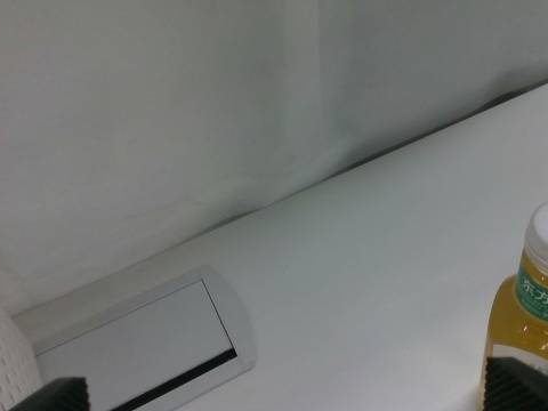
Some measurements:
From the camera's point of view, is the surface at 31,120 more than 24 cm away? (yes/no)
Yes.
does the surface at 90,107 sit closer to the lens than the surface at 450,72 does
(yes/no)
Yes.
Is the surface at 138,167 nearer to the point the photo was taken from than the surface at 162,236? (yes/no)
Yes.
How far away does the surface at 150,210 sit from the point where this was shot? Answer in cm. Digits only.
47.6
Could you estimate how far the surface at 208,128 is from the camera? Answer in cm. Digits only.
44.3
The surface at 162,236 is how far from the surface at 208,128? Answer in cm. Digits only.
12.6
